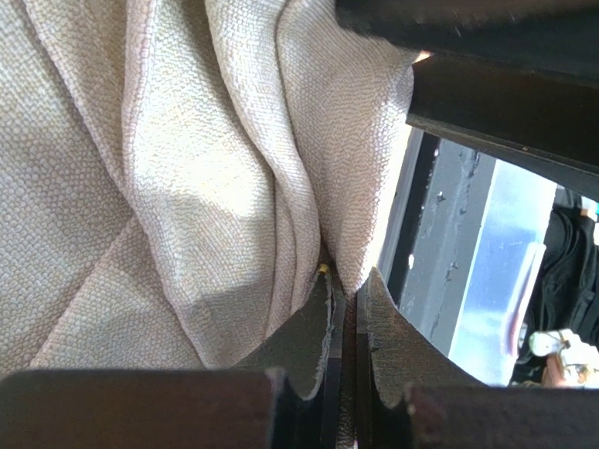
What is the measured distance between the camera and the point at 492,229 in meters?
0.400

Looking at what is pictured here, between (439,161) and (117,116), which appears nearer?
(117,116)

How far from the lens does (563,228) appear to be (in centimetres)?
94.0

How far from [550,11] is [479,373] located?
18.75 inches

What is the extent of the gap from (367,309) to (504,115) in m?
0.051

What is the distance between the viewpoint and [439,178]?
10.67 inches

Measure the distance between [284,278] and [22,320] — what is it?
2.43 inches

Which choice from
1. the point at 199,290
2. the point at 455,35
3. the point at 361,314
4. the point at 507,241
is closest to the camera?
the point at 455,35

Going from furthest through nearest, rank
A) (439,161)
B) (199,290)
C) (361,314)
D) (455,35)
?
(439,161), (199,290), (361,314), (455,35)

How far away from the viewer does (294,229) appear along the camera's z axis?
139 millimetres

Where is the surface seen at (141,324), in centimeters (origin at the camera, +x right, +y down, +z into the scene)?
(-3.6, 2.3, 12.3)

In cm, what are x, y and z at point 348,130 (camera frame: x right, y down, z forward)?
(1.2, -2.2, 12.0)

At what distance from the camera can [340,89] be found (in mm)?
119

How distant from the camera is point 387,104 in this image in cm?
11.2

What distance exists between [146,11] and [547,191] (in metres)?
0.662

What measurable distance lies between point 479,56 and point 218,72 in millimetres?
59

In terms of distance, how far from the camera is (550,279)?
0.956 m

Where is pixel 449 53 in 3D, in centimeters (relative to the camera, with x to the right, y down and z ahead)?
(2.7, -3.1, 8.9)

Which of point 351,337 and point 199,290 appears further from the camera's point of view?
point 199,290

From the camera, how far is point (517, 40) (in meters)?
0.074

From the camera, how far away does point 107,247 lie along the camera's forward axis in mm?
113

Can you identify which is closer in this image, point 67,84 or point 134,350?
point 67,84
